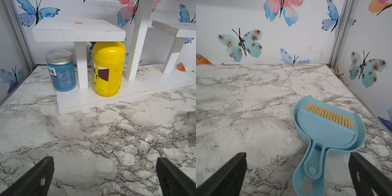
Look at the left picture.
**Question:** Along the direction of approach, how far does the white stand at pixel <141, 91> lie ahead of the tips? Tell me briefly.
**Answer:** Roughly 0.230 meters.

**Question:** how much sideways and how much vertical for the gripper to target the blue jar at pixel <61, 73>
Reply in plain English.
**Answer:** 0.101 meters to the left and 0.023 meters up, then it's aligned.

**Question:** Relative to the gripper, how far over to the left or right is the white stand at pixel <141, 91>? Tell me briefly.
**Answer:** I'd say 0.106 meters to the right.

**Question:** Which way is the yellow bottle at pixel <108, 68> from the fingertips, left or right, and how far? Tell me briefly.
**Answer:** About 0.008 meters to the right.

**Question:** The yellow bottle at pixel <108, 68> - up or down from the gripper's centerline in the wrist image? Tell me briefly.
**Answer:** Up, toward the yellow bottle at pixel <108, 68>.

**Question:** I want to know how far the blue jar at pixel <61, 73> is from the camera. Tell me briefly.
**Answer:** The blue jar at pixel <61, 73> sits about 0.260 meters away.

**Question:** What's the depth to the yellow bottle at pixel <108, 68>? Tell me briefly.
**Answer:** The yellow bottle at pixel <108, 68> sits about 0.236 meters away.

